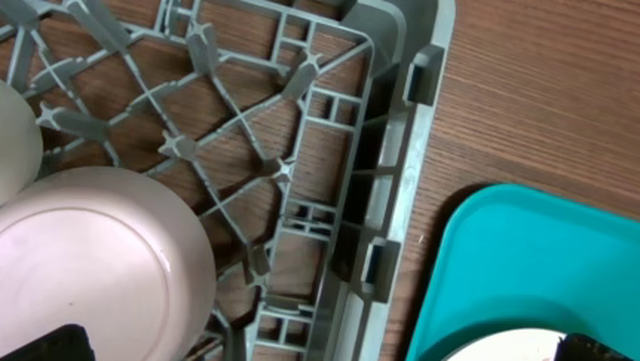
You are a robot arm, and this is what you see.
i need the depth for the spot at pixel <104, 79>
Report lengths in m. Digits only.
Answer:
0.293
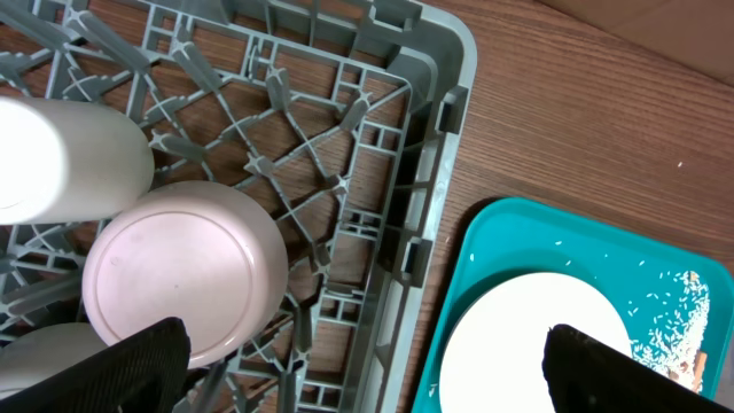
i need the depth for the spot at pixel <646, 29>
Report lengths in m. Digits only.
Answer:
0.336
